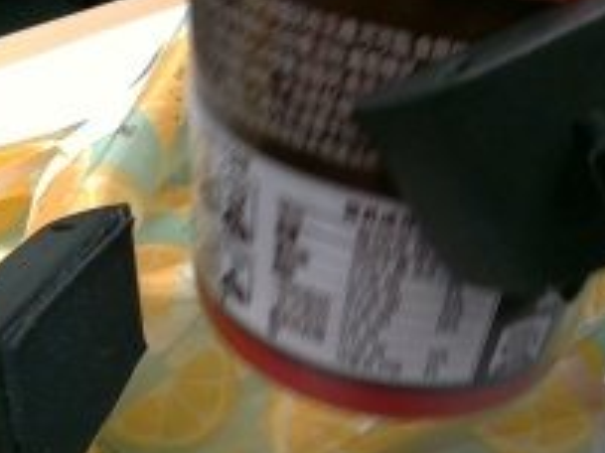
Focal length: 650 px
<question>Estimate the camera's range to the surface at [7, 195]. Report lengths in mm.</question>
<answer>186 millimetres</answer>
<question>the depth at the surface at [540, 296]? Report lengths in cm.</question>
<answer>7.0 centimetres</answer>
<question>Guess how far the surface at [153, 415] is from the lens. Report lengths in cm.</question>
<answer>15.5 centimetres</answer>
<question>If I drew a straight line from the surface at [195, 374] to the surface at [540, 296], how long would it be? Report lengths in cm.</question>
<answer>10.4 centimetres</answer>
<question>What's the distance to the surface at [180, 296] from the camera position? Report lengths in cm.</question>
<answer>15.0 centimetres</answer>
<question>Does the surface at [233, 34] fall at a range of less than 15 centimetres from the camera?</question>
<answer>yes</answer>
